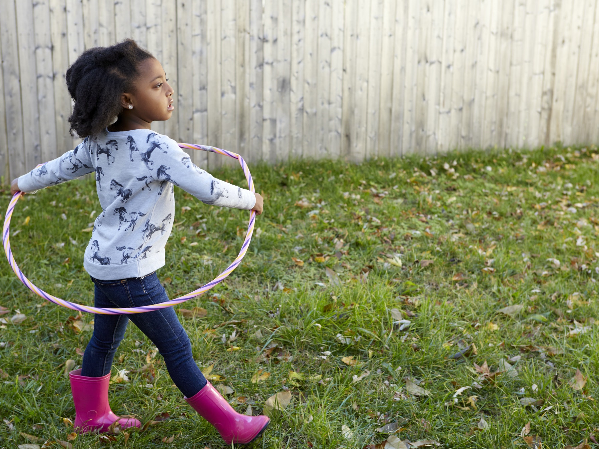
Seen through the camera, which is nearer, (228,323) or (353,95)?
(228,323)

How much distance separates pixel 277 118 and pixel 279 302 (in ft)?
10.6

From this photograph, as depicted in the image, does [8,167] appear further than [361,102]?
No

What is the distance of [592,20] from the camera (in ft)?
25.0

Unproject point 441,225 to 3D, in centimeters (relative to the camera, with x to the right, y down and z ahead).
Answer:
(118, 1, 475)

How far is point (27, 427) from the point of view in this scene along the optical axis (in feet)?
7.85

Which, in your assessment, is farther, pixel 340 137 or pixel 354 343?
pixel 340 137

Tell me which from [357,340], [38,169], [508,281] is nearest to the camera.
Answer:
[38,169]

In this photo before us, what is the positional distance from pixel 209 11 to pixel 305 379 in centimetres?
416

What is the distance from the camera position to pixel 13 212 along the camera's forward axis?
469 centimetres

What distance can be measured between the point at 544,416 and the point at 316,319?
117 cm

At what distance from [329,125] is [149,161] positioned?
15.2ft

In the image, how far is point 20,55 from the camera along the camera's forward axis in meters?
5.17

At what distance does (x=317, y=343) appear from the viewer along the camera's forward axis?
2973 mm

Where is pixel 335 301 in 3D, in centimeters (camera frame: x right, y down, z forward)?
(20, 44, 325)

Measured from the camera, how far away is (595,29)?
769 cm

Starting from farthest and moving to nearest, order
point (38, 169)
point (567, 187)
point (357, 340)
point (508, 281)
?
point (567, 187)
point (508, 281)
point (357, 340)
point (38, 169)

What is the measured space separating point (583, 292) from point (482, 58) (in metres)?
4.13

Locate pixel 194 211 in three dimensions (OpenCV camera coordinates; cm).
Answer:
(-88, -11, 475)

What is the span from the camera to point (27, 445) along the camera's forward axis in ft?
7.50

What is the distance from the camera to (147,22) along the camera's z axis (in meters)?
5.45

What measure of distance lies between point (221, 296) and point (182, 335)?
1.30 m

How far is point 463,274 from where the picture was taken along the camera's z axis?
3.91 meters
